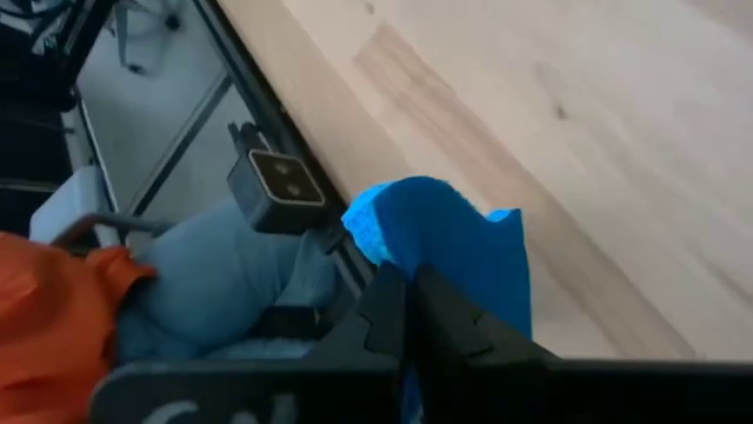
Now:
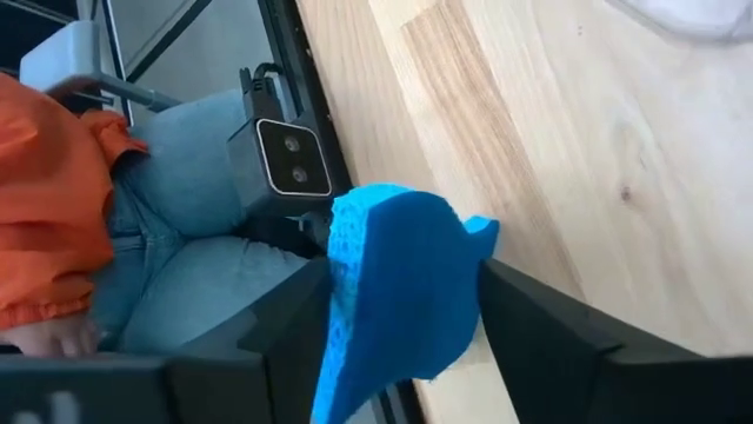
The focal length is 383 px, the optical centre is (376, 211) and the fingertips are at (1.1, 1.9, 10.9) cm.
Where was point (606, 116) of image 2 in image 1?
[526, 63]
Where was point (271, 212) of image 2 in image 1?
[275, 226]
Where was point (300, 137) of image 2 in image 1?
[289, 164]
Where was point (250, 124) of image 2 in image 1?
[243, 157]
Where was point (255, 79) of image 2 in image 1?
[243, 130]
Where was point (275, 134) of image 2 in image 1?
[267, 162]
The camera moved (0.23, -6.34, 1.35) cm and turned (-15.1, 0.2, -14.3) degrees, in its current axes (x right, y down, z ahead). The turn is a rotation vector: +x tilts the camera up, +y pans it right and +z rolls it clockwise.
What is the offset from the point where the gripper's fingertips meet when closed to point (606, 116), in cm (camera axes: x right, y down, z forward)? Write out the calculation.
In image 1: (526, 63)
Lens distortion: small
With the camera's turn undone = (526, 63) rotated by (15.1, -0.2, 14.3) degrees = (595, -17)
Disparity in y = -17 - 116 = -133 px
Pixels from centre = -17 - 211 = -228 px
Depth = (focal length * move down - pixels from centre * move ahead) / disparity = (383 * (-6.34) - (-228) * 1.35) / (-133) = (-2428.22 - (-307.8)) / (-133) = -2120.42 / (-133) = 15.9 cm
Right of the camera ~ 9.7 cm
Down from the camera ~ -4.0 cm
From the fingertips = (right, down, depth) - fingertips = (9.7, -4.0, 15.9) - (1.1, 1.9, 10.9) = (8.6, -5.9, 5.0) cm
If I closed now, would that point be between the fingertips? no
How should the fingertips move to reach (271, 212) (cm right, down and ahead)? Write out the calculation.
In image 1: (275, 226)
Lens distortion: small
With the camera's turn undone = (275, 226) rotated by (15.1, -0.2, 14.3) degrees = (282, 98)
Disparity in y = 98 - 212 = -114 px
Pixels from centre = 98 - 211 = -113 px
Depth = (focal length * move down - pixels from centre * move ahead) / disparity = (383 * (-6.34) - (-113) * 1.35) / (-114) = (-2428.22 - (-152.55)) / (-114) = -2275.67 / (-114) = 20.0 cm
Right of the camera = (x - centre x) * depth / focal length = (271 - 376) * 20.0 / 383 = -5.5 cm
Down from the camera = (y - centre y) * depth / focal length = (212 - 211) * 20.0 / 383 = 0.1 cm
From the fingertips = (right, down, depth) - fingertips = (-5.5, 0.1, 20.0) - (1.1, 1.9, 10.9) = (-6.6, -1.8, 9.1) cm
If I closed now, would that point be between the fingertips? no
